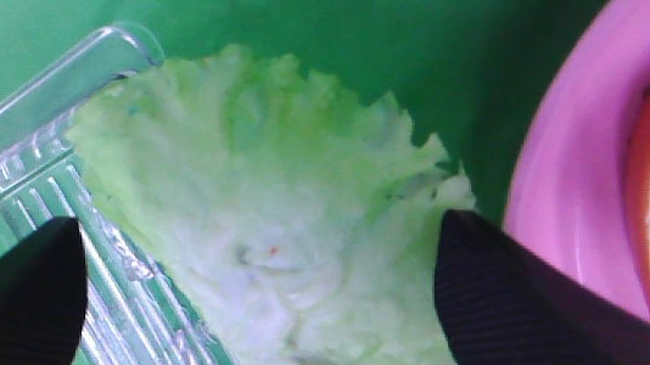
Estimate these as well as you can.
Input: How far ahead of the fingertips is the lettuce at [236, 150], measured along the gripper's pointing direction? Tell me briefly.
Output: 1.6 cm in the pointing direction.
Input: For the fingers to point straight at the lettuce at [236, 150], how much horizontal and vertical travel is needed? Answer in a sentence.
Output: Go 0.4 cm left and 1.6 cm up.
